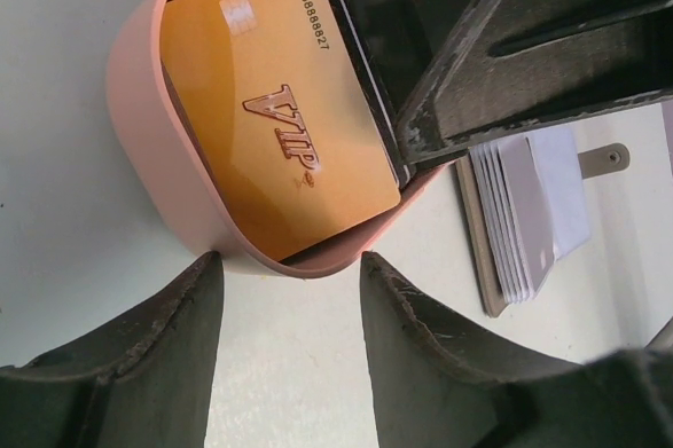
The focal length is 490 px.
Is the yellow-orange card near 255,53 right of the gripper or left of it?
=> left
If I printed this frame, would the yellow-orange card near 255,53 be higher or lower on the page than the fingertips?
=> higher
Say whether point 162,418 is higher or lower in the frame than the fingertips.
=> lower
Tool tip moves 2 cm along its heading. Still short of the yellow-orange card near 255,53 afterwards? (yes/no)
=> yes
